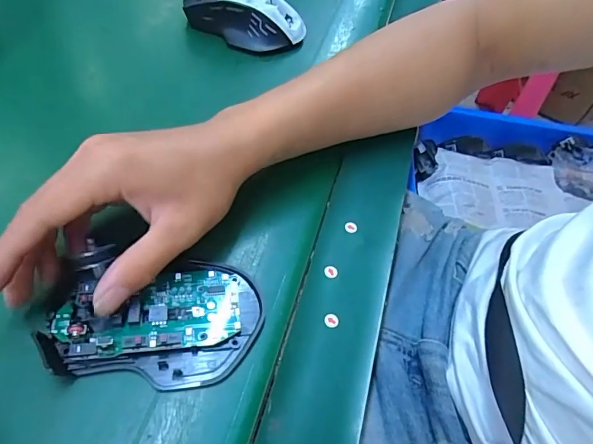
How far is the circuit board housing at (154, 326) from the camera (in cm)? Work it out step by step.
Edges: (50, 311), (250, 349)
True size ≈ 11.2 cm
Size in the image = sqrt((250 - 50)^2 + (349 - 311)^2) = 204 px
Focal length ≈ 440 px
Distance from the camera = focal length * true size / size in the image = 440 * 11.2 / 204 = 24.2 cm
